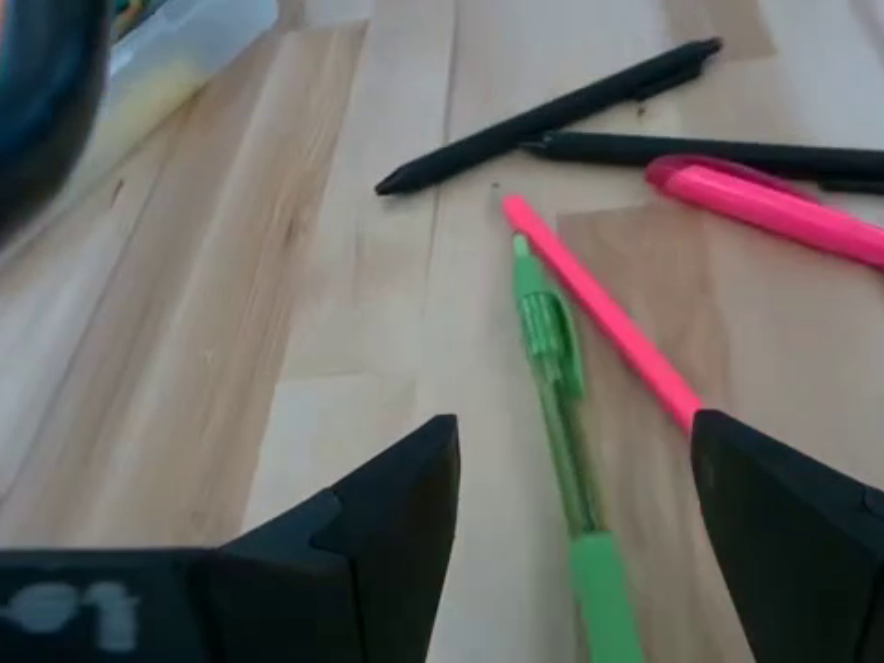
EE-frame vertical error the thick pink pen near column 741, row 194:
up by 1.4 inches
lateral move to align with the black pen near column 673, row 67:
right by 1.8 inches
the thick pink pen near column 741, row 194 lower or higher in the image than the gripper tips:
higher
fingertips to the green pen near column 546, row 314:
left by 0.2 inches / up by 0.1 inches / forward by 2.7 inches
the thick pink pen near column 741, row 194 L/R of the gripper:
right
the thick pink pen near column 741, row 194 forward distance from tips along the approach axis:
3.6 inches
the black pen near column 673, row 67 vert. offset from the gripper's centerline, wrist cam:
up by 3.0 inches
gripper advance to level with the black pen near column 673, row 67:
6.0 inches
